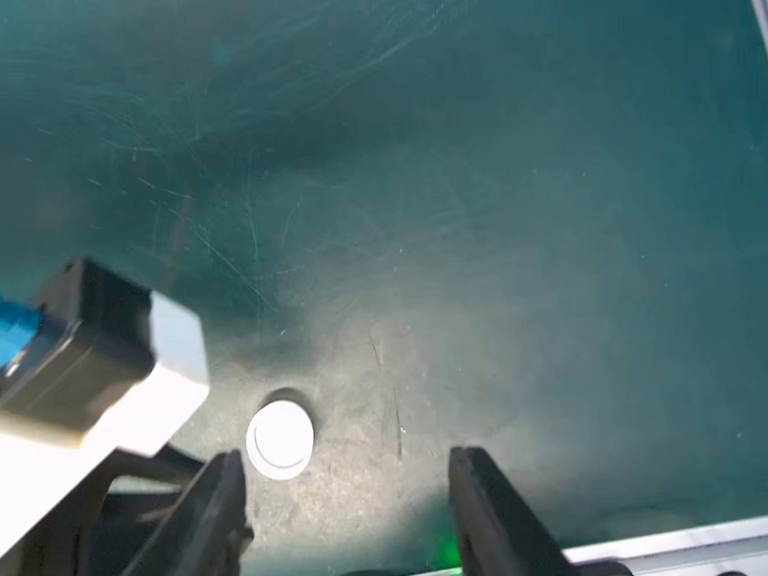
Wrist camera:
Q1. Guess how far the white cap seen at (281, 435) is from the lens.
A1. 29.3 centimeters

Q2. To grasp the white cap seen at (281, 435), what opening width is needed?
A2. 4.4 centimeters

